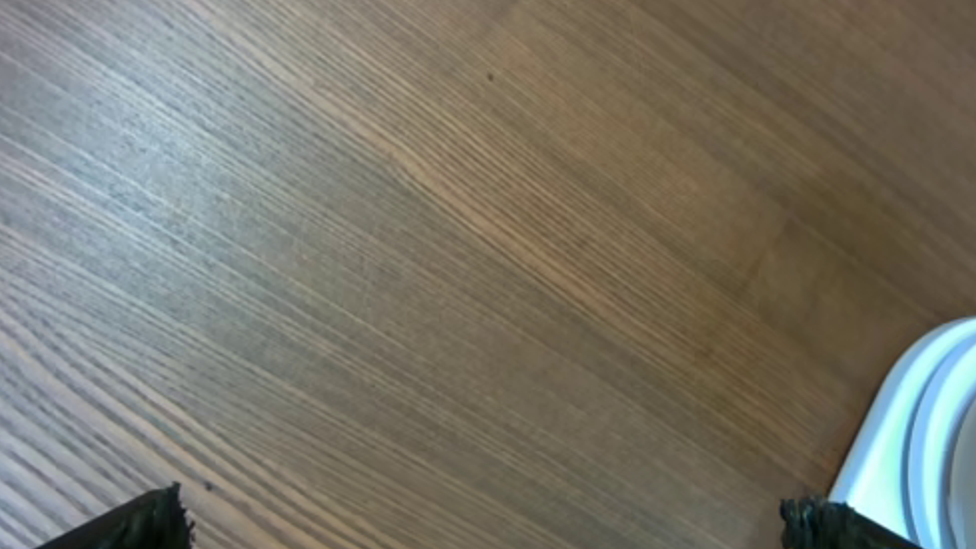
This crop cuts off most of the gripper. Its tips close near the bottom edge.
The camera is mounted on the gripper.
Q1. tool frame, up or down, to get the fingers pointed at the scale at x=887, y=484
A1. Down

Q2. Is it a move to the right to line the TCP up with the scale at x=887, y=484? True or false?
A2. True

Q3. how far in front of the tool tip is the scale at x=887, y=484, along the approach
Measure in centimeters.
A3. 14.8 cm

